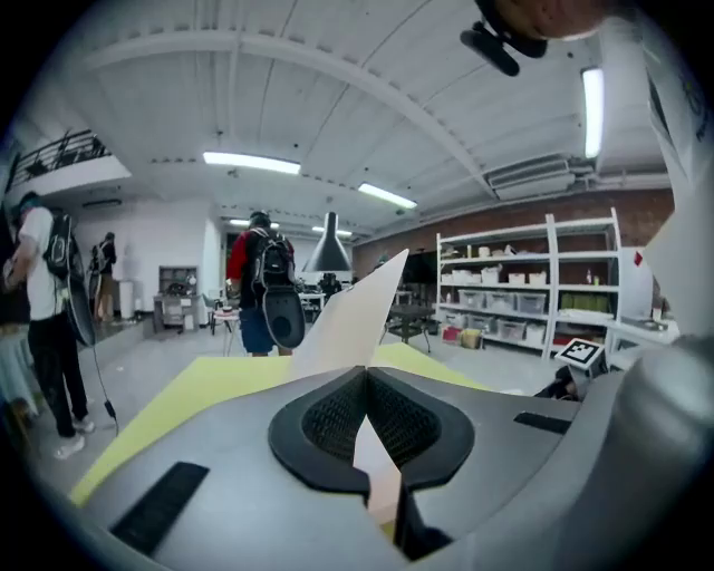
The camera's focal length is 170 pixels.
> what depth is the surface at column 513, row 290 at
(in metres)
2.217 m
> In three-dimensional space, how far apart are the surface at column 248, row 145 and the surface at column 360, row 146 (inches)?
62.4 in
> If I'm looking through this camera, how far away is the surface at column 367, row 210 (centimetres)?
425.1 cm
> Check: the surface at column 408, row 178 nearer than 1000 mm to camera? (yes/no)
no
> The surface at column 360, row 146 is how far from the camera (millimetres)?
1972 mm
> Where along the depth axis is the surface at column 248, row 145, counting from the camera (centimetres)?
166.6 cm
